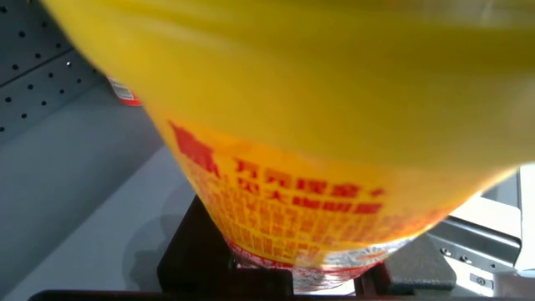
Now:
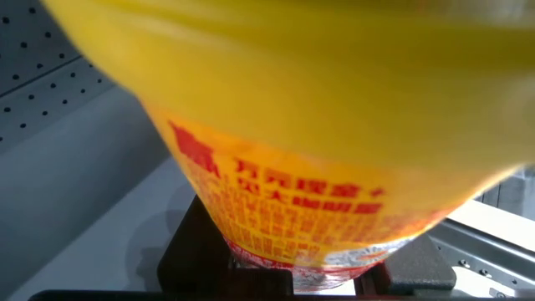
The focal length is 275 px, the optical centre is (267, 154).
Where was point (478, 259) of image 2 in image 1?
[459, 246]
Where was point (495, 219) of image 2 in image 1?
[473, 206]
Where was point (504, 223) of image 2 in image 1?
[482, 209]
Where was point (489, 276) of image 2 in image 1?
[469, 262]
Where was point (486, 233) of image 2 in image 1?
[465, 221]
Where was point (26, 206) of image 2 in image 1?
out of view
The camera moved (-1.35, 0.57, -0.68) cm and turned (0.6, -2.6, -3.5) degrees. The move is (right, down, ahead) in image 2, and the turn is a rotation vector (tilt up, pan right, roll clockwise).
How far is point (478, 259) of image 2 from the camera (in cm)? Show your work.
Match in image 1: (459, 246)
Lens distortion: small
Corrected for the turn = (459, 246) rotated by (-0.6, 2.6, 3.5) degrees = (473, 265)
Parallax in y = 265 - 259 = 6 px, too small to triangulate
Depth by eye ≈ 38.5 cm
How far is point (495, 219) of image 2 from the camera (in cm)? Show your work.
Match in image 1: (473, 206)
Lens distortion: small
Corrected for the turn = (473, 206) rotated by (-0.6, 2.6, 3.5) degrees = (490, 224)
Parallax in x = 490 - 495 = -5 px, too small to triangulate
Depth by eye ≈ 39.2 cm
